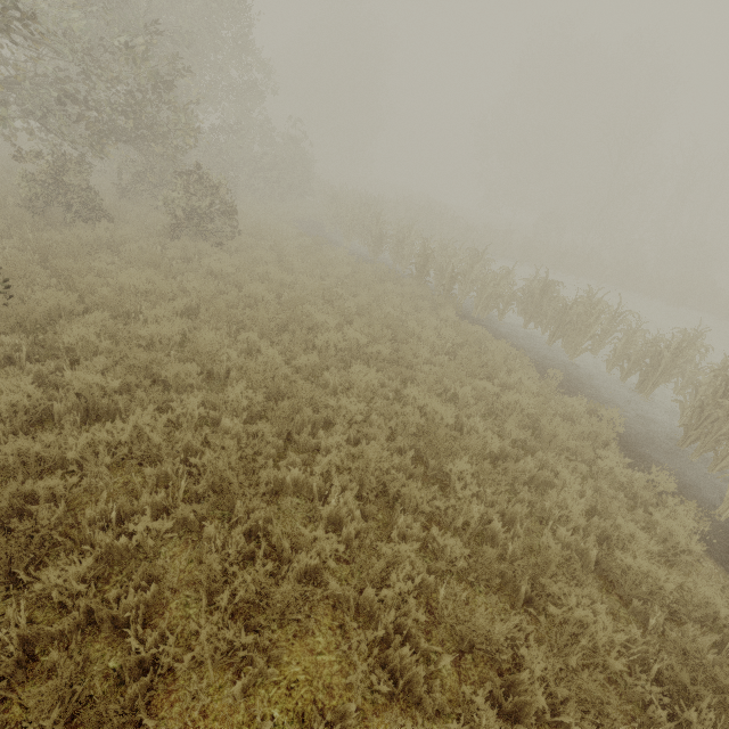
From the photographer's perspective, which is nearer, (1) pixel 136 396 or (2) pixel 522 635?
(2) pixel 522 635

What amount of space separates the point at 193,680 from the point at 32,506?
2.22 meters

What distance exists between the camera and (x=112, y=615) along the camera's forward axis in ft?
9.75

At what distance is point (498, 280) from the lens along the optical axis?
1194 centimetres

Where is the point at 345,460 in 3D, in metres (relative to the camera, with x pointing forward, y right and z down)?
(4.70, -0.24, 1.24)

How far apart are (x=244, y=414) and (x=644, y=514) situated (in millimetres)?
6021

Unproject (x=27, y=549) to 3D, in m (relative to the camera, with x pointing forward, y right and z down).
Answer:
(3.17, -2.93, 1.61)

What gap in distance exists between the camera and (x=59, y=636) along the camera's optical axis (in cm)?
293

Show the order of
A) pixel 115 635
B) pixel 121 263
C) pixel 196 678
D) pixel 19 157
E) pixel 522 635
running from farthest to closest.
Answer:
pixel 19 157 → pixel 121 263 → pixel 522 635 → pixel 115 635 → pixel 196 678

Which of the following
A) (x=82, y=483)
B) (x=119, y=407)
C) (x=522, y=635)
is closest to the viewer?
(x=522, y=635)

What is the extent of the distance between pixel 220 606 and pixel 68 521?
1.91 metres

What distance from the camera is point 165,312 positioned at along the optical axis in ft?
23.4

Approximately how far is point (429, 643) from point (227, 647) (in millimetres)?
1875

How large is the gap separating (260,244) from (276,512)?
10944mm

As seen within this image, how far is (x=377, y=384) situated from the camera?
6.69m

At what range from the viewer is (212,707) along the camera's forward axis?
2.80 m

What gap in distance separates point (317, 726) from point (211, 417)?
12.3ft

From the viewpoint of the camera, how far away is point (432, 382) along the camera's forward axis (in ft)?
23.1

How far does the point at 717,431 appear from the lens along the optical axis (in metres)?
7.14

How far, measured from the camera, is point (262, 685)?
9.77 ft

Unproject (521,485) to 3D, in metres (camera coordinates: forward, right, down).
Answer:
(5.46, 2.35, 1.82)

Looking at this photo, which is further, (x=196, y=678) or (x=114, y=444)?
(x=114, y=444)

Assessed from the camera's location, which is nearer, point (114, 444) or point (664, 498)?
point (114, 444)
